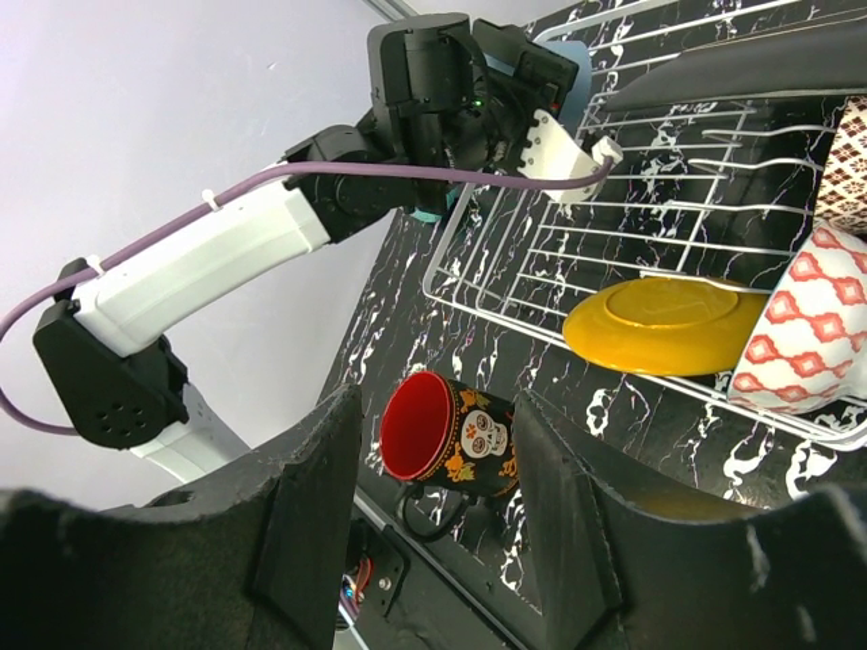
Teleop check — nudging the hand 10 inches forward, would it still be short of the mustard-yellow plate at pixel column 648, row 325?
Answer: no
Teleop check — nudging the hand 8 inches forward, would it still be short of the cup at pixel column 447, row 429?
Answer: no
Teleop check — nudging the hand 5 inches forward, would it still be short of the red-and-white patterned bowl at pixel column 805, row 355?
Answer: no
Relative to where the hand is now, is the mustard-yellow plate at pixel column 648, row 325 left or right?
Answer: right
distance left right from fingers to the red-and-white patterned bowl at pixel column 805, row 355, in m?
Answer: right 0.185
